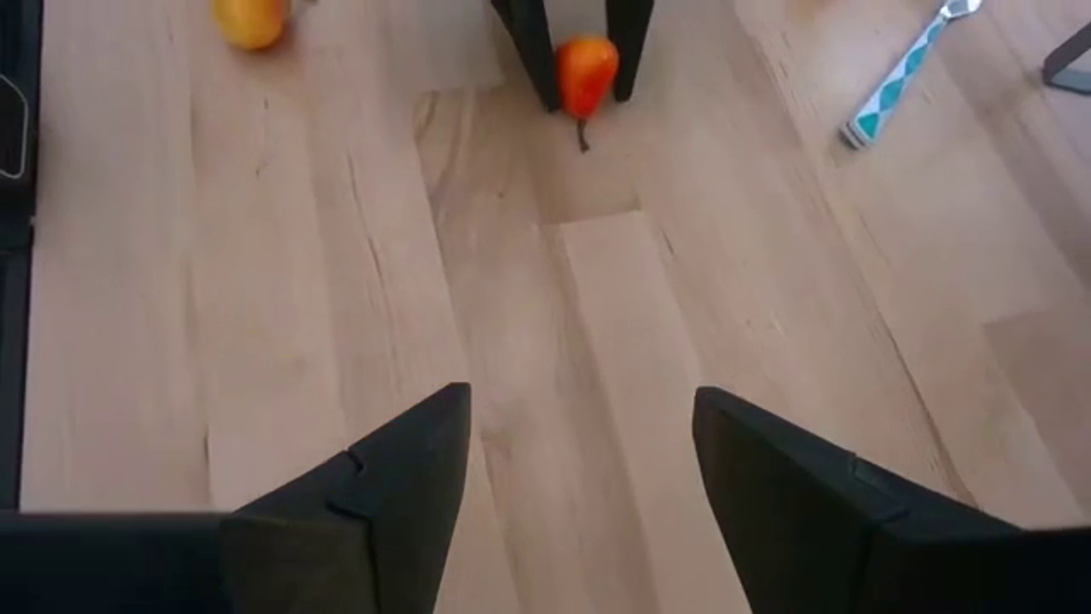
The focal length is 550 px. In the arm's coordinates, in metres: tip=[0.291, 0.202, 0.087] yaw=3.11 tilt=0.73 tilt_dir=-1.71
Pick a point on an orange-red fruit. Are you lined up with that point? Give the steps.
Orange-red fruit: at (588, 58)
Where the gripper would land if lowered vertically: (544, 458)
Error right in the picture ≈ 0.018 m
Error up in the picture ≈ 0.168 m
Picture right, in the arm's axes = (cos(yaw), sin(yaw)) = (cos(3.11), sin(3.11)) = (-1.000, 0.032)
Picture up, in the arm's axes = (-sin(yaw), cos(yaw)) = (-0.032, -1.000)
Move = error right * picture right + error up * picture up = 0.018 * (-1.000, 0.032) + 0.168 * (-0.032, -1.000) = (-0.023, -0.167) m
Goal = tip + move = (0.291, 0.202) + (-0.023, -0.167) = (0.268, 0.035) m
Length of the move = sqrt((-0.023)^2 + (-0.167)^2) = 0.169 m
Lined up (within 0.02 m)? 0.169 >= 0.02, so no
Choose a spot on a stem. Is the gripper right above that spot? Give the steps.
Stem: at (582, 121)
Where the gripper would land if lowered vertically: (544, 458)
Error right in the picture ≈ 0.018 m
Error up in the picture ≈ 0.153 m
Picture right, in the arm's axes = (cos(yaw), sin(yaw)) = (cos(3.11), sin(3.11)) = (-1.000, 0.032)
Picture up, in the arm's axes = (-sin(yaw), cos(yaw)) = (-0.032, -1.000)
Move = error right * picture right + error up * picture up = 0.018 * (-1.000, 0.032) + 0.153 * (-0.032, -1.000) = (-0.023, -0.152) m
Goal = tip + move = (0.291, 0.202) + (-0.023, -0.152) = (0.268, 0.050) m
Length of the move = sqrt((-0.023)^2 + (-0.152)^2) = 0.154 m
Lined up (within 0.02 m)? 0.154 >= 0.02, so no
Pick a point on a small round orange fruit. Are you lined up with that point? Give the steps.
Small round orange fruit: at (251, 33)
Where the gripper would land if lowered vertically: (544, 458)
Error right in the picture ≈ -0.130 m
Error up in the picture ≈ 0.176 m
Picture right, in the arm's axes = (cos(yaw), sin(yaw)) = (cos(3.11), sin(3.11)) = (-1.000, 0.032)
Picture up, in the arm's axes = (-sin(yaw), cos(yaw)) = (-0.032, -1.000)
Move = error right * picture right + error up * picture up = -0.130 * (-1.000, 0.032) + 0.176 * (-0.032, -1.000) = (0.124, -0.180) m
Goal = tip + move = (0.291, 0.202) + (0.124, -0.180) = (0.415, 0.022) m
Length of the move = sqrt(0.124^2 + (-0.180)^2) = 0.219 m
Lined up (within 0.02 m)? 0.219 >= 0.02, so no
